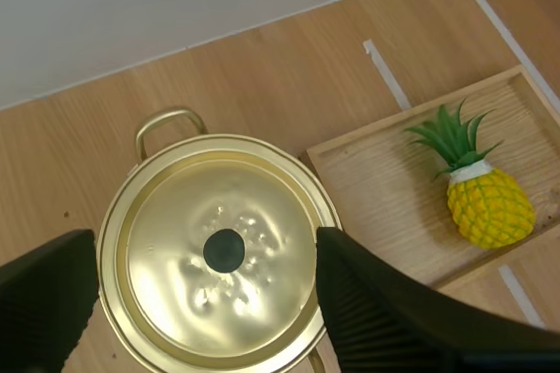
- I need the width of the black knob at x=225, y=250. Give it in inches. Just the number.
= 1.1
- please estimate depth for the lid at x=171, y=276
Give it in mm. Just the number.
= 262
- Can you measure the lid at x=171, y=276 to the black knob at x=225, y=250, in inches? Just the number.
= 1.7
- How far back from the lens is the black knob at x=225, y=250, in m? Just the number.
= 0.255
